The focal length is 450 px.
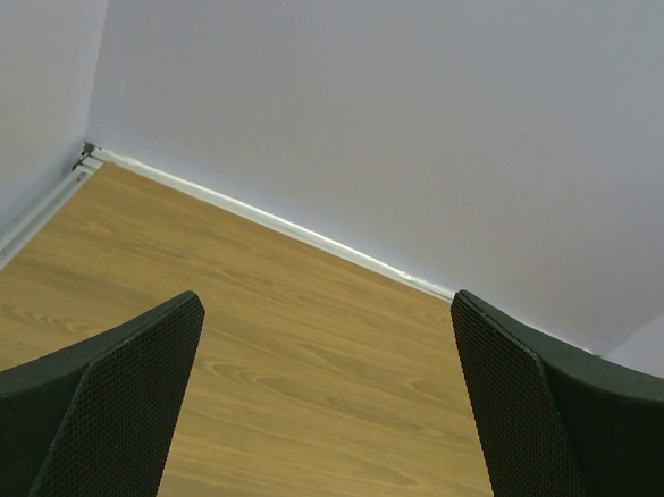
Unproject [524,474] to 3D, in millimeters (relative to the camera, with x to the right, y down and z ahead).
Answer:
(40, 47, 90)

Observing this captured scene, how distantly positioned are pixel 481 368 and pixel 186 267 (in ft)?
1.865

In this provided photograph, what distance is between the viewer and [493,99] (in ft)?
2.224

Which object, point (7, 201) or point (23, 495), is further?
point (7, 201)

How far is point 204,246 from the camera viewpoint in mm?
679

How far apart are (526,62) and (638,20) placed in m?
0.153

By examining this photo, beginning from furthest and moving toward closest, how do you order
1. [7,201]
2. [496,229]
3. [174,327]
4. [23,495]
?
[496,229], [7,201], [174,327], [23,495]

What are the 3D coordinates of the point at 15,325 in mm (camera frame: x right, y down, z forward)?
(-328, 80, 463)

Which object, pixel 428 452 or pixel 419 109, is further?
pixel 419 109

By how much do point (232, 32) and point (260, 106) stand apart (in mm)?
112

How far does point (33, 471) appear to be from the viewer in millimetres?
71

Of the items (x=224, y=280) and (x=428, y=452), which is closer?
(x=428, y=452)

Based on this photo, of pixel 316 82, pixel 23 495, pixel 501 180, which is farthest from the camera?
pixel 501 180

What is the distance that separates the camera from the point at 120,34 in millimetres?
646

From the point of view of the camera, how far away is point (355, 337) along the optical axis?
68.8 centimetres

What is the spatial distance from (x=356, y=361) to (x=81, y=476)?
23.19 inches

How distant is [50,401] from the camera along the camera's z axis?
7.5cm

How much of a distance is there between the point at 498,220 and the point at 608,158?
204 mm

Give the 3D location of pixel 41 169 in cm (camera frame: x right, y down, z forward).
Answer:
(-40.3, -10.9, 62.0)

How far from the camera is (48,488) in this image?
2.95 inches

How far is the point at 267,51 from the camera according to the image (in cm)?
65.3

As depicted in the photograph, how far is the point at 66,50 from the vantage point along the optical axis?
570mm

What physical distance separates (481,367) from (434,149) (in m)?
0.658
